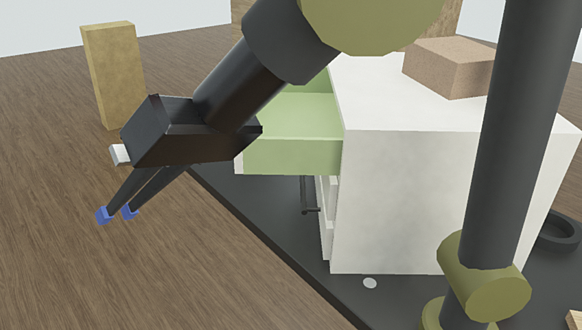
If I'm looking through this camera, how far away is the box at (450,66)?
61.0 cm
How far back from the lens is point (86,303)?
153.9 cm
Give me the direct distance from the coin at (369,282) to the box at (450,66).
35.7 cm
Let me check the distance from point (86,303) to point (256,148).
132.7 cm
